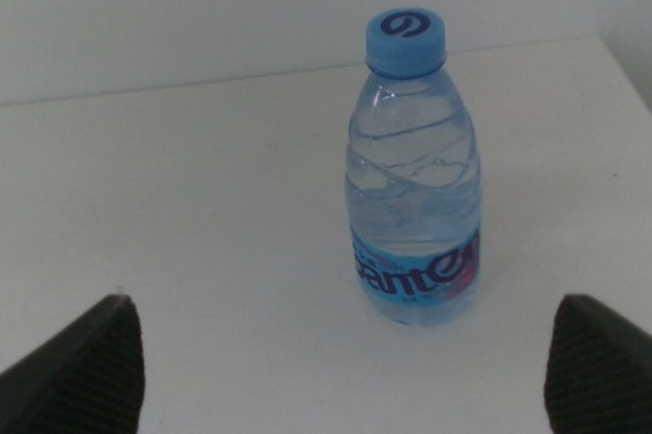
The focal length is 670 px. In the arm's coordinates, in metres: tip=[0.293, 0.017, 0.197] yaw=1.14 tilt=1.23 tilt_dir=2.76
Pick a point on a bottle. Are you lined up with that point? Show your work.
Bottle: pixel (414, 162)
Spot straight below the gripper: below the picture
Gap right in the picture ≈ 0.027 m
Gap up in the picture ≈ 0.148 m
Picture right, in the arm's axes = (cos(yaw), sin(yaw)) = (cos(1.14), sin(1.14)) = (0.418, 0.909)
Picture up, in the arm's axes = (-sin(yaw), cos(yaw)) = (-0.909, 0.418)
Move = gap right × picture right + gap up × picture up = 0.027 × (0.418, 0.909) + 0.148 × (-0.909, 0.418) = (-0.123, 0.086) m
Goal = tip + move = (0.293, 0.017) + (-0.123, 0.086) = (0.170, 0.103) m
Length of the move = √((-0.123)² + 0.086²) = 0.150 m
Lined up (within 0.02 m)? 0.150 ≥ 0.02, so no
